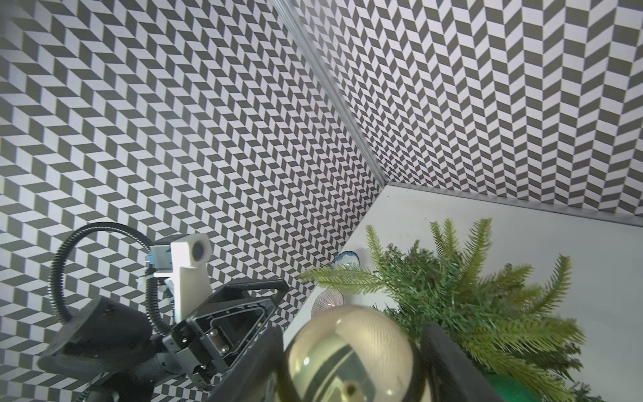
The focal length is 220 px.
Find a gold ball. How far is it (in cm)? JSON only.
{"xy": [351, 359], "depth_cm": 6.7}
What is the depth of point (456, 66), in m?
0.44
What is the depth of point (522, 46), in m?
0.35
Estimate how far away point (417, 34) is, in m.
0.45
